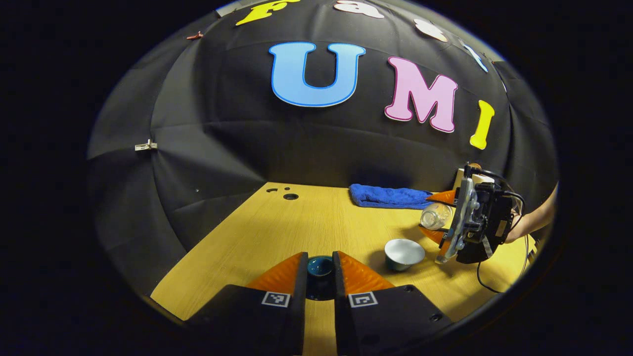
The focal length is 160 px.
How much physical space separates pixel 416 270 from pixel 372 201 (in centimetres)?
32.8

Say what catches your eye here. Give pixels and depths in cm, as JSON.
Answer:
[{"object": "blue towel", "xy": [387, 196], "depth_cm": 57.7}, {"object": "table", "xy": [306, 222], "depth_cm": 40.4}, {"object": "teacup lid", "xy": [320, 267], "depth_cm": 11.9}]

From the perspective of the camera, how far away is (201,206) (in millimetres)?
518

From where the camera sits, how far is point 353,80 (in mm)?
415

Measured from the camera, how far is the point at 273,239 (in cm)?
32.2

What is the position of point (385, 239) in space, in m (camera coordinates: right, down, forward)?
(0.170, 0.164, 0.332)

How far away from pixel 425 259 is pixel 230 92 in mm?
813

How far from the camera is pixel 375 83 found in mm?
416

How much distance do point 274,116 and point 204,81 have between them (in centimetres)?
38.3

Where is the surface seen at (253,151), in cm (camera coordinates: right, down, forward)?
(-24.6, -12.8, 57.2)

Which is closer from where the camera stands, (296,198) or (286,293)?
(286,293)

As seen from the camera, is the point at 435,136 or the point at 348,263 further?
the point at 435,136

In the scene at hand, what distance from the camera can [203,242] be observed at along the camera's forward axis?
0.867 feet

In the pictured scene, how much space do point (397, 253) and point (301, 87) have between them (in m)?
0.570

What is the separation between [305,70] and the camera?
1.308 feet

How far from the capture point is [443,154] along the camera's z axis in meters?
0.517

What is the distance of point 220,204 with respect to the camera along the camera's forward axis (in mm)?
573

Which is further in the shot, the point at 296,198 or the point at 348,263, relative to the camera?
the point at 296,198
